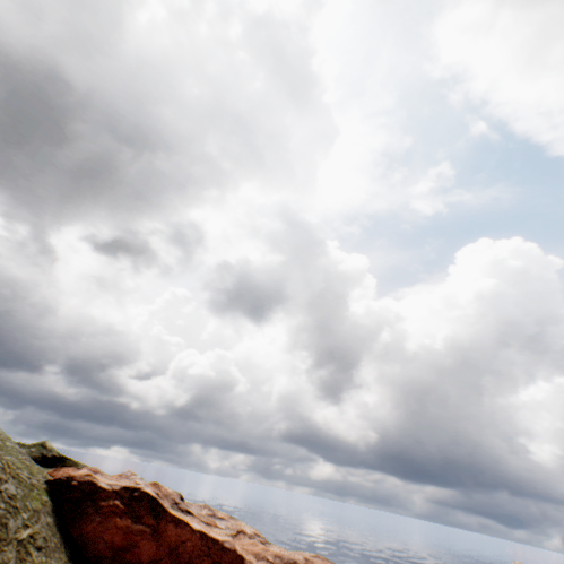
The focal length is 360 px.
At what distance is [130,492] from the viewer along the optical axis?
1541 inches

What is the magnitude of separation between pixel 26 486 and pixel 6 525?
5.37 meters

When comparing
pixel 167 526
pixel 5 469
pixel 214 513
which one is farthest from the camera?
pixel 214 513

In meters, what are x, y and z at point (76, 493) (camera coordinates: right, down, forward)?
(-21.01, 21.48, 37.51)

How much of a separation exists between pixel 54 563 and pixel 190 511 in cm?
2810

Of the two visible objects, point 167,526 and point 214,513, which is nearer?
point 167,526

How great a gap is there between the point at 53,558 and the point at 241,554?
19.9 meters

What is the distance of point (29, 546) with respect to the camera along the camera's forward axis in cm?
2970

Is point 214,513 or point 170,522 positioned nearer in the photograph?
point 170,522

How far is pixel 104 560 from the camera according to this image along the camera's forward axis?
3482 centimetres

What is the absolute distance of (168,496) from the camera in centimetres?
5454

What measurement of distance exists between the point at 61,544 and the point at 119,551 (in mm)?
5436

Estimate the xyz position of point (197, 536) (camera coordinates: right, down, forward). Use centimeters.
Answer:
(-890, 2649, 3860)

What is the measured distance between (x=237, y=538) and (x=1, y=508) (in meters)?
36.6

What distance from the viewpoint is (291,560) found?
160 ft

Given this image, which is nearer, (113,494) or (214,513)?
(113,494)

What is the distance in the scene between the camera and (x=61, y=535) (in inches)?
1325

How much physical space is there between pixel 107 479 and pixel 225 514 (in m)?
25.5

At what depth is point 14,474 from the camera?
1345 inches

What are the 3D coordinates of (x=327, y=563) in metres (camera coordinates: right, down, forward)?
(6.50, 40.70, 53.75)

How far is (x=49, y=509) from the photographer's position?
114ft

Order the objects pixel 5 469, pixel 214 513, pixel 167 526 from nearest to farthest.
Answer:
pixel 5 469 < pixel 167 526 < pixel 214 513

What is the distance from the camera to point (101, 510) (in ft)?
122
